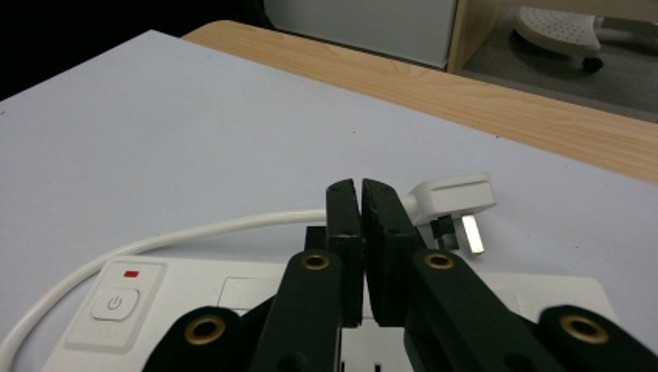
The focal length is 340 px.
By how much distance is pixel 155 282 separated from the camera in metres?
0.145

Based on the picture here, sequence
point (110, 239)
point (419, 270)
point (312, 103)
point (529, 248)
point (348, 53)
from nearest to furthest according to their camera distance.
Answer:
point (419, 270), point (529, 248), point (110, 239), point (312, 103), point (348, 53)

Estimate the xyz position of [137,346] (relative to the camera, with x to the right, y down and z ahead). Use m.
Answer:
(-0.073, 0.061, 0.128)

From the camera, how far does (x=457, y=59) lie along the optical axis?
127.2 cm

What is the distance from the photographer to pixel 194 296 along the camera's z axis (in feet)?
0.457

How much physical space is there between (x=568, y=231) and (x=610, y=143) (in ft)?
0.388

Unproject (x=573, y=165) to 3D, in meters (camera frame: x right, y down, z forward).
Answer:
(0.148, -0.013, 0.202)

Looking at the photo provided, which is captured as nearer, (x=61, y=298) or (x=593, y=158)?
(x=61, y=298)

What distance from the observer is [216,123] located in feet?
0.860

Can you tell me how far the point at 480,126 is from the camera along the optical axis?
0.868ft

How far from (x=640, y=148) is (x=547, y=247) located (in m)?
0.141

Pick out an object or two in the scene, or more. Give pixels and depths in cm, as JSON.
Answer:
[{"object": "strip", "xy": [155, 298], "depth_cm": 14.1}]

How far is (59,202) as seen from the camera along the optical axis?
0.219 metres

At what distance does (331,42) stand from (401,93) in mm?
1281

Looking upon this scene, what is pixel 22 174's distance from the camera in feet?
0.793

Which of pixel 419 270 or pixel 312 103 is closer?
pixel 419 270

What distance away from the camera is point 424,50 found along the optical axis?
50.28 inches

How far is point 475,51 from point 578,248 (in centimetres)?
154.6
